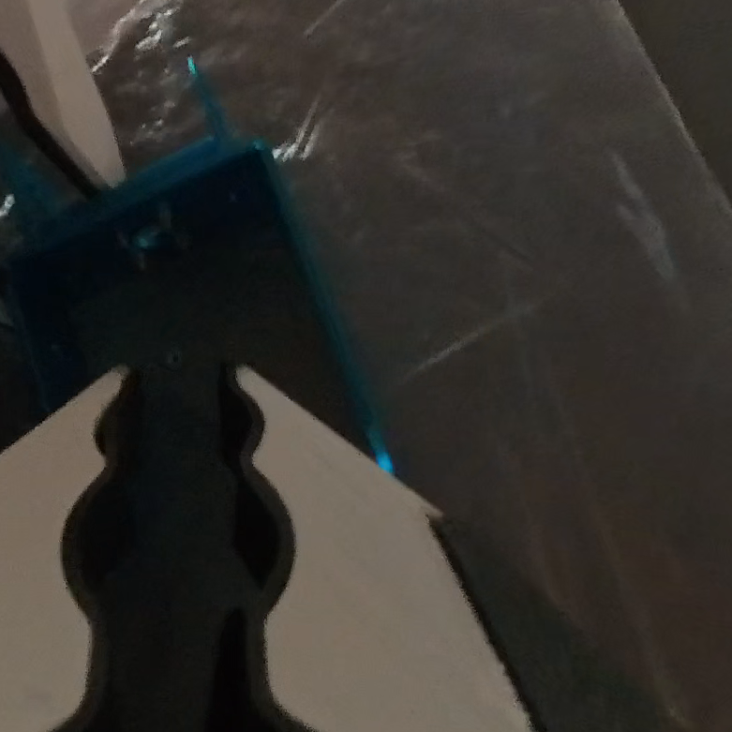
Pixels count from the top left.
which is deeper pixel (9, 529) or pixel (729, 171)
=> pixel (729, 171)
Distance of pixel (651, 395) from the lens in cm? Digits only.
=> 14.8
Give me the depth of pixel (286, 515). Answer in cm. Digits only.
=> 9.5
